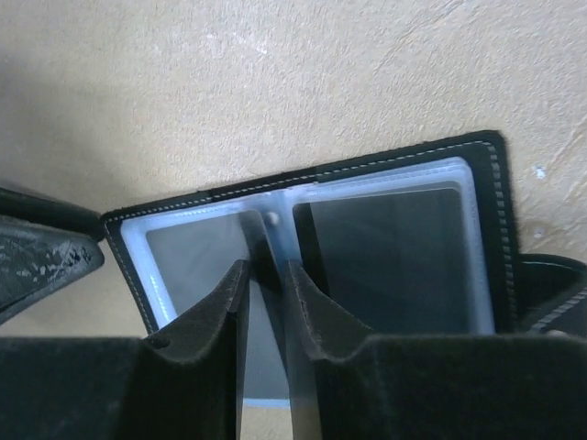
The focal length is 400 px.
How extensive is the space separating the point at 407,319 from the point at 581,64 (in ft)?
0.304

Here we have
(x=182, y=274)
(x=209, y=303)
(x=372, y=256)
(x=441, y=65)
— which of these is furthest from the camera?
(x=182, y=274)

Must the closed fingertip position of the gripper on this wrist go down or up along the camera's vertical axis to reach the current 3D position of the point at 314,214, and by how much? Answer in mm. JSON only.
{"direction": "up", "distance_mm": 20}

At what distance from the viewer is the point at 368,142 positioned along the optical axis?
0.134 metres

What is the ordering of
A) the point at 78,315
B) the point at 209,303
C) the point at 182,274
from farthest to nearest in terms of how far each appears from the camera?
the point at 78,315 → the point at 182,274 → the point at 209,303

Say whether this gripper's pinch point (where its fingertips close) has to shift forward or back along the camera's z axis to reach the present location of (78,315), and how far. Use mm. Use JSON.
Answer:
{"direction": "forward", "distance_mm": 59}

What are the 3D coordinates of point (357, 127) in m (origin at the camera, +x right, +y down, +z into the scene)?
(0.021, -0.030, 0.133)

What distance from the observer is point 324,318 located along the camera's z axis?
8.9cm

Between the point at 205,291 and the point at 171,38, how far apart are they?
0.100 m

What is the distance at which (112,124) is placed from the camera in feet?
0.527

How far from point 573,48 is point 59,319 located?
0.831 ft

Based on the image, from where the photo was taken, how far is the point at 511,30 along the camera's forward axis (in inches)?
4.43

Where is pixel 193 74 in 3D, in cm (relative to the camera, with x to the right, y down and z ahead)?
(-3.6, -5.3, 14.3)

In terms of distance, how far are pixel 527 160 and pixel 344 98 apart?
58 mm

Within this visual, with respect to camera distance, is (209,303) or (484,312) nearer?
(209,303)

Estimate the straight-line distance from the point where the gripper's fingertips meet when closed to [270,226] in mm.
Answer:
15

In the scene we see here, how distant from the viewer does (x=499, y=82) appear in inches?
4.61

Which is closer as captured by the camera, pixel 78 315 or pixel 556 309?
pixel 556 309

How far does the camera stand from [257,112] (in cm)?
14.1

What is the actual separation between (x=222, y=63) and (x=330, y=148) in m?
0.048

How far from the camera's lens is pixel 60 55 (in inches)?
6.18

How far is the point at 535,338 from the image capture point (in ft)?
0.117

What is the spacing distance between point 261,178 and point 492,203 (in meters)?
0.077

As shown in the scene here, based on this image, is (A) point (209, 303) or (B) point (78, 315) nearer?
(A) point (209, 303)

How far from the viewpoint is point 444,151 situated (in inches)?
4.98

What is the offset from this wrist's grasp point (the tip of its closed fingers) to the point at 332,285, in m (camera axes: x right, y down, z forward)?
(0.025, 0.007, 0.002)

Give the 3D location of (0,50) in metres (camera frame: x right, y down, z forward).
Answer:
(-0.128, -0.074, 0.165)
